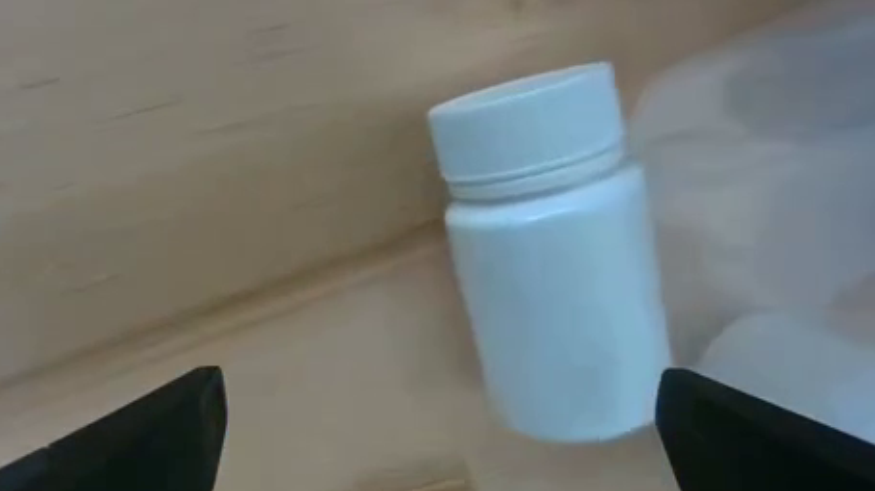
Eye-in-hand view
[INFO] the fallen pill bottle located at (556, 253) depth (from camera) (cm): 12
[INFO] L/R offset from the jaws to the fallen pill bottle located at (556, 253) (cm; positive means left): -2
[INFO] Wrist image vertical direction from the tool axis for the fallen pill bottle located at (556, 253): up
